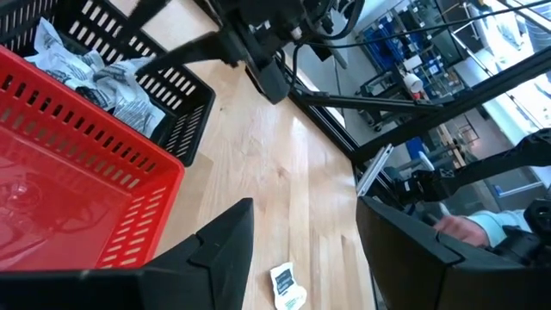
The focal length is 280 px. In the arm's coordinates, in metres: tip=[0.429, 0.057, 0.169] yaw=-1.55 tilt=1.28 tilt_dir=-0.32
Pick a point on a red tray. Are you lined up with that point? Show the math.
Red tray: at (104, 172)
Spot straight below the gripper: (109, 302)
Gap right in the image ~ -0.045 m
Gap up in the image ~ 0.081 m
Image right, in the arm's axes = (cos(yaw), sin(yaw)) = (cos(-1.55), sin(-1.55)) = (0.021, -1.000)
Image up, in the arm's axes = (-sin(yaw), cos(yaw)) = (1.000, 0.021)
Move = gap right * image right + gap up * image up = -0.045 * (0.021, -1.000) + 0.081 * (1.000, 0.021) = (0.080, 0.047) m
New position = tip + move = (0.429, 0.057) + (0.080, 0.047) = (0.509, 0.104) m
Distance to move = sqrt(0.080**2 + 0.047**2) = 0.093 m
Lined up (within 0.02 m)? 0.093 >= 0.02, so no
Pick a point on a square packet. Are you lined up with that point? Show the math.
Square packet: at (287, 288)
Spot straight below the gripper: (109, 302)
Gap right in the image ~ 0.182 m
Gap up in the image ~ 0.055 m
Image right, in the arm's axes = (cos(yaw), sin(yaw)) = (cos(-1.55), sin(-1.55)) = (0.021, -1.000)
Image up, in the arm's axes = (-sin(yaw), cos(yaw)) = (1.000, 0.021)
Move = gap right * image right + gap up * image up = 0.182 * (0.021, -1.000) + 0.055 * (1.000, 0.021) = (0.059, -0.181) m
New position = tip + move = (0.429, 0.057) + (0.059, -0.181) = (0.488, -0.124) m
Distance to move = sqrt(0.059**2 + (-0.181)**2) = 0.190 m
Lined up (within 0.02 m)? 0.190 >= 0.02, so no
